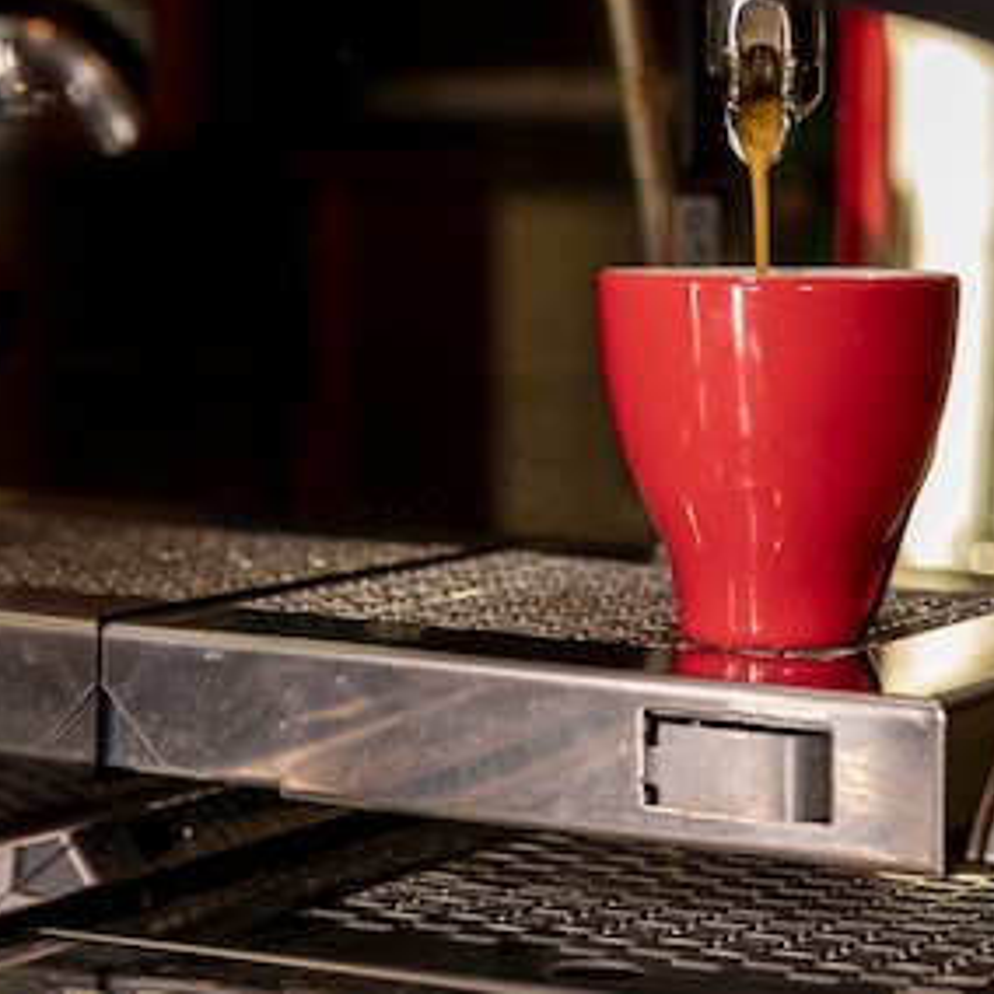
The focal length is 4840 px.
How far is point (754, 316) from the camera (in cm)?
77.0
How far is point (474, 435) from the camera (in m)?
1.025
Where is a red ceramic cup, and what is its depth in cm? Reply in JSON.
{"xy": [778, 435], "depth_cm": 77.4}
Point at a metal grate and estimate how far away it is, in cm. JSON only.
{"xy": [873, 908], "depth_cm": 80.4}
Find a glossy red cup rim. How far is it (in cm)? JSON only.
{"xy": [778, 274], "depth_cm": 78.0}
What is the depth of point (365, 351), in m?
0.987
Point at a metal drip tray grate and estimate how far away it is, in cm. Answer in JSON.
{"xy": [561, 600], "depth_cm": 82.4}
